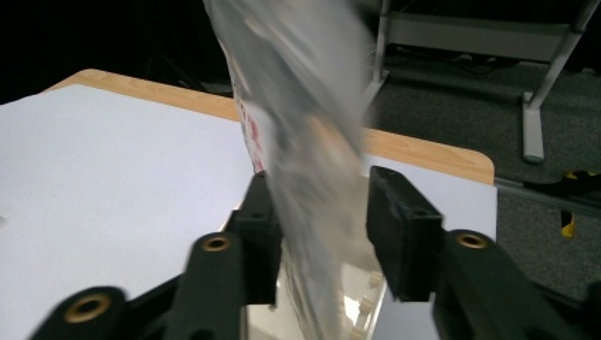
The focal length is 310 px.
Between point [363, 281] and point [478, 109], the object deeper in the scene is point [478, 109].
The photo places point [91, 217] at a depth of 34.4 centimeters.
The real-world distance between point [26, 320] and point [554, 50] is approximately 173.4 centimeters.
The actual distance between point [496, 136] and point [518, 201] is close to 34.8 centimeters.
The z-distance from the camera to point [554, 50] is 125.0 centimeters.
Point [478, 109] and point [363, 281] sit about 150.9 centimeters from each other.
Point [518, 201] is at a depth of 111.9 centimeters.
Measured from the camera, point [26, 320] is 26.7 centimeters away.
